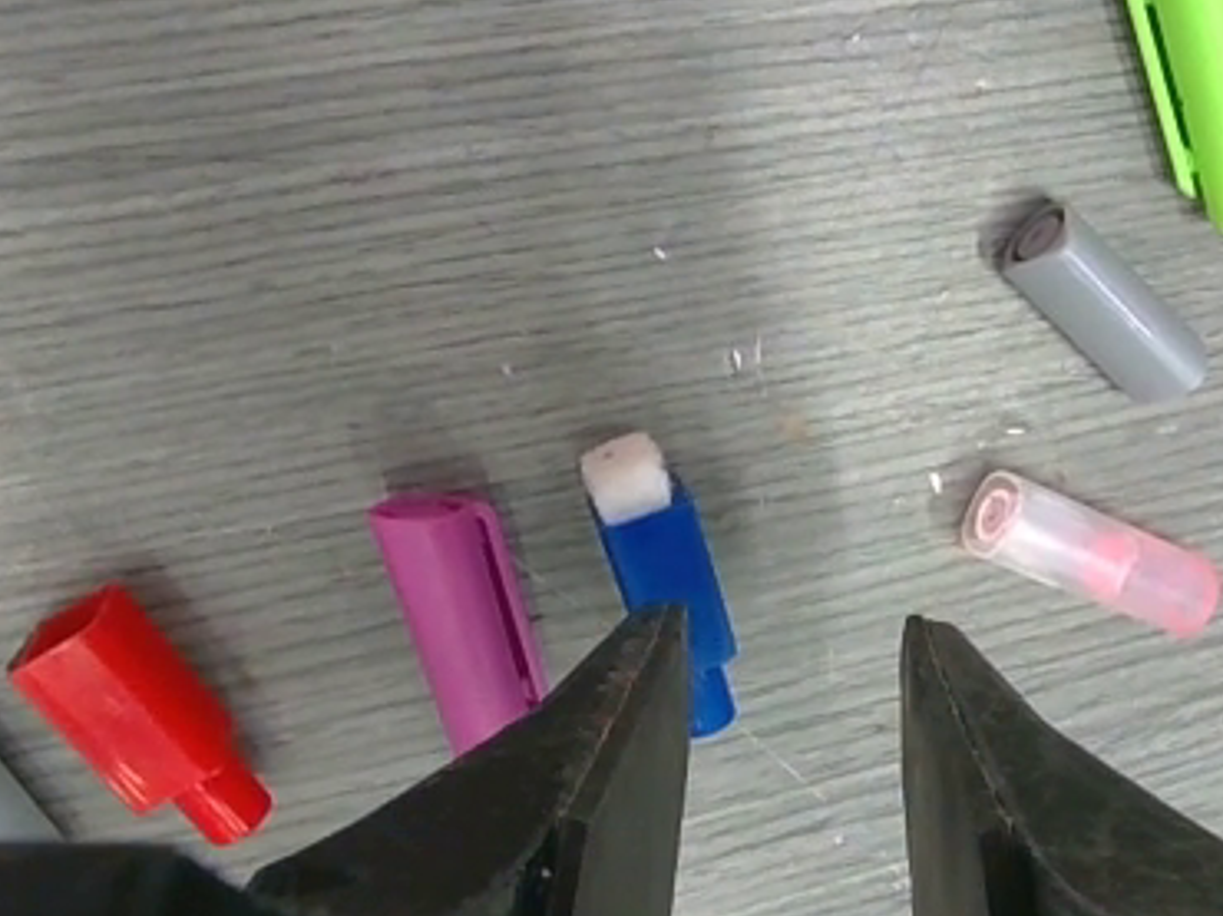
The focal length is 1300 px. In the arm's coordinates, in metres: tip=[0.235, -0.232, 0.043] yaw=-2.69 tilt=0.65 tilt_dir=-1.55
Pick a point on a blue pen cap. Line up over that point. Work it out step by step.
Blue pen cap: pixel (662, 567)
Where the gripper would land: (725, 553)
Offset right in the image ≈ -0.011 m
Offset up in the image ≈ 0.003 m
Image right, in the arm's axes = (cos(yaw), sin(yaw)) = (cos(-2.69), sin(-2.69)) = (-0.900, -0.436)
Image up, in the arm's axes = (-sin(yaw), cos(yaw)) = (0.436, -0.900)
Move = offset right × image right + offset up × image up = -0.011 × (-0.900, -0.436) + 0.003 × (0.436, -0.900) = (0.011, 0.002) m
Target = tip + move = (0.235, -0.232) + (0.011, 0.002) = (0.246, -0.230) m
Length of the move = √(0.011² + 0.002²) = 0.011 m
Lined up already (within 0.02 m)? 0.011 < 0.02, so yes
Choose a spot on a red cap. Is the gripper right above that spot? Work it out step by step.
Red cap: pixel (97, 669)
Where the gripper would land: (725, 553)
Offset right in the image ≈ -0.076 m
Offset up in the image ≈ -0.003 m
Image right, in the arm's axes = (cos(yaw), sin(yaw)) = (cos(-2.69), sin(-2.69)) = (-0.900, -0.436)
Image up, in the arm's axes = (-sin(yaw), cos(yaw)) = (0.436, -0.900)
Move = offset right × image right + offset up × image up = -0.076 × (-0.900, -0.436) + (-0.003) × (0.436, -0.900) = (0.067, 0.036) m
Target = tip + move = (0.235, -0.232) + (0.067, 0.036) = (0.302, -0.196) m
Length of the move = √(0.067² + 0.036²) = 0.076 m
Lined up (within 0.02 m)? 0.076 ≥ 0.02, so no
